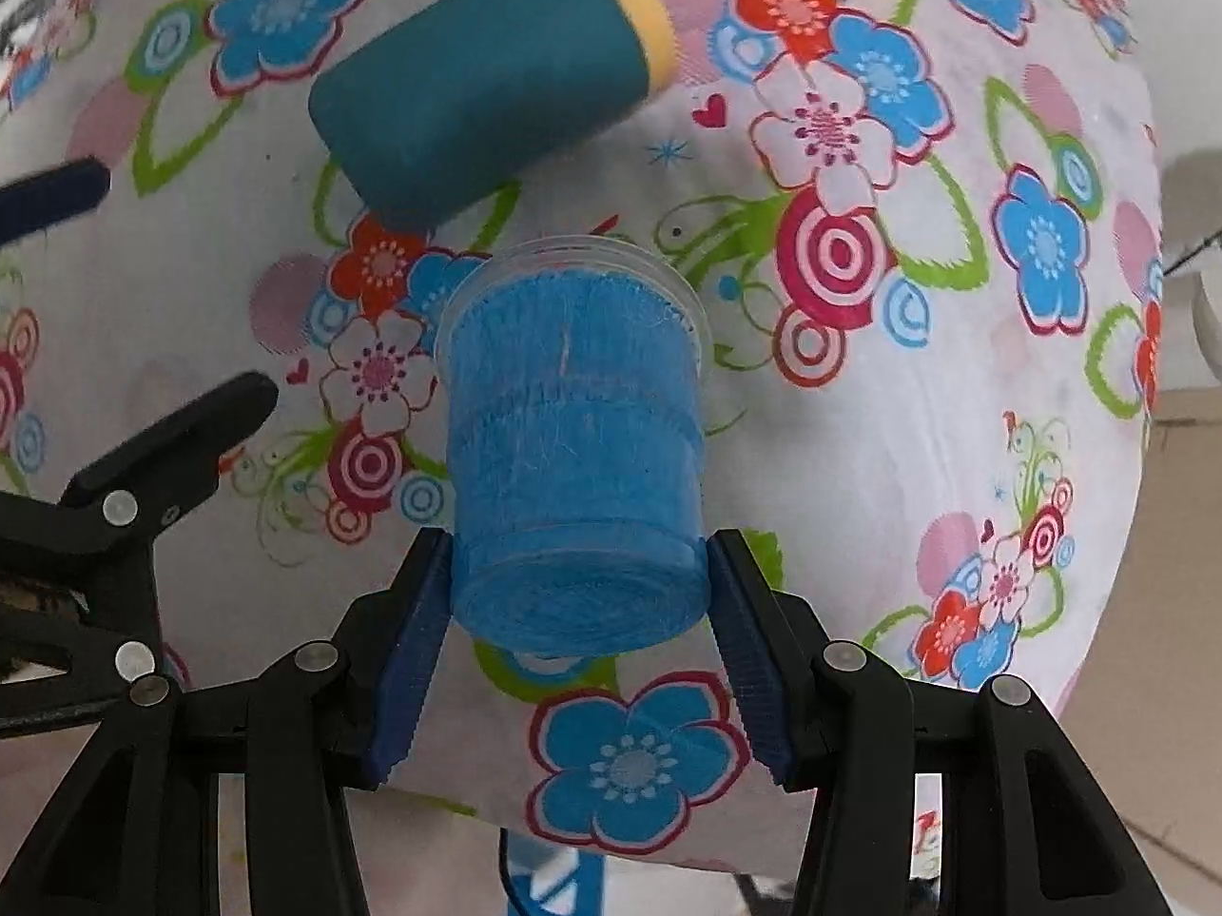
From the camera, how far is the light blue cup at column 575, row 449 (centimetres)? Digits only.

10.9

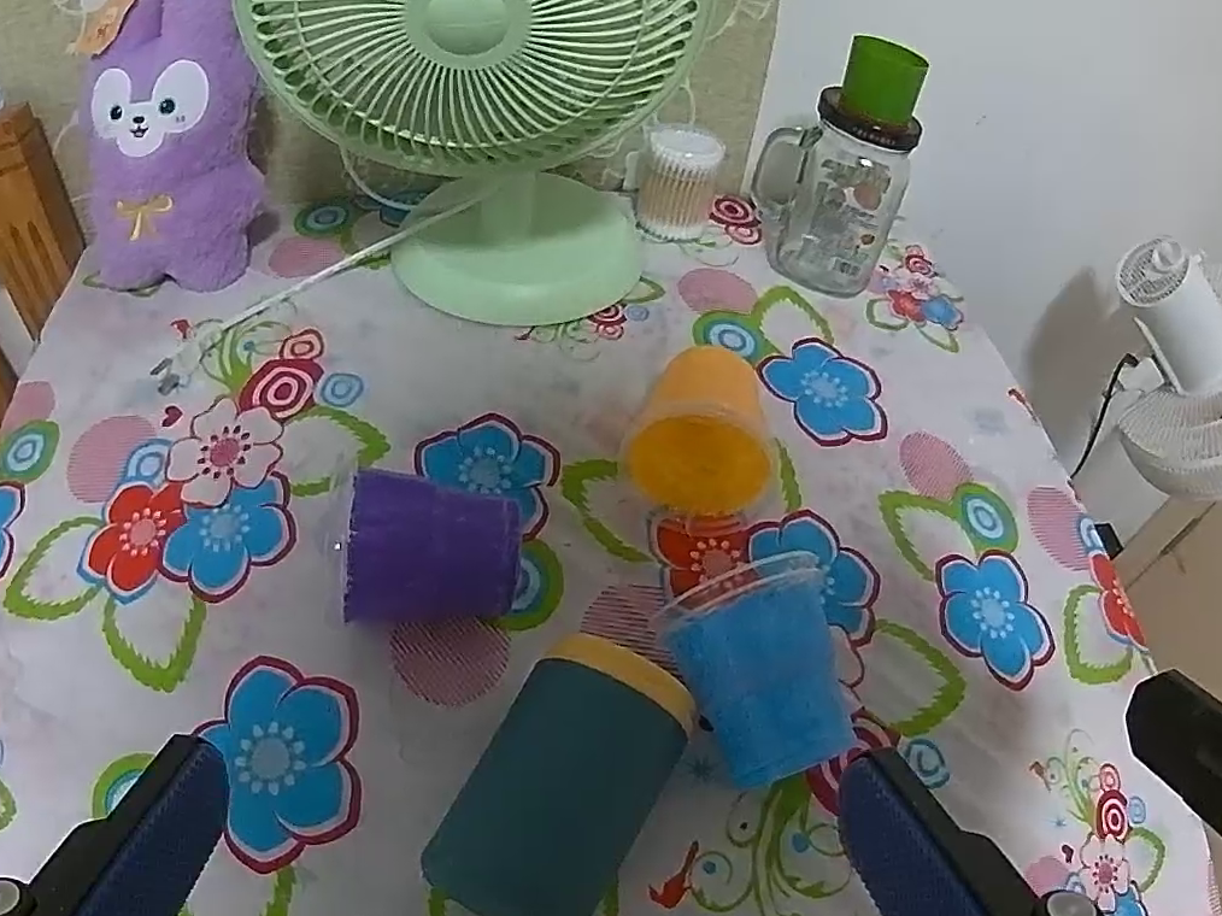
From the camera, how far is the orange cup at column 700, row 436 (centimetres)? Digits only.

33.8

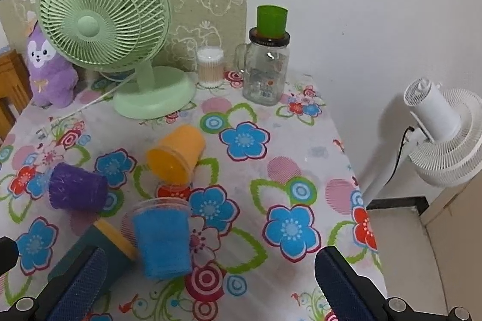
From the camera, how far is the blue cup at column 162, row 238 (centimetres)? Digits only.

28.4

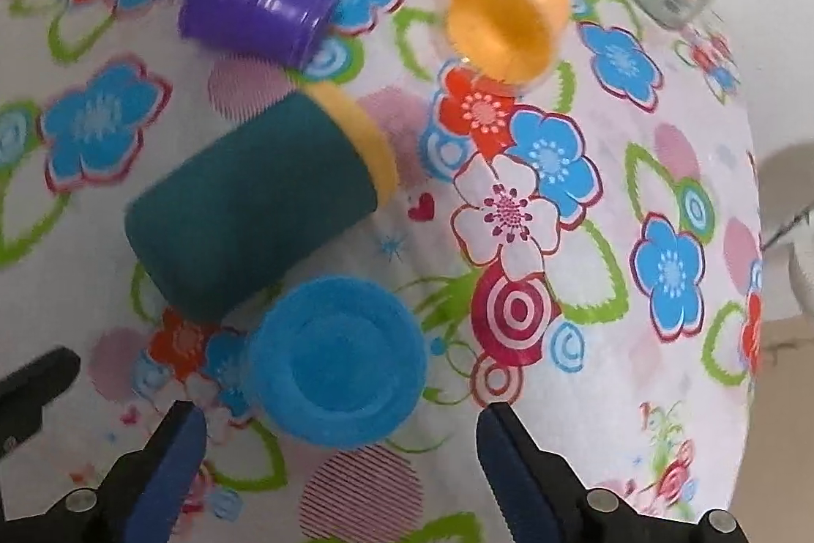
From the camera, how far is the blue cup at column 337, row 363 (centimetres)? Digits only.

13.5

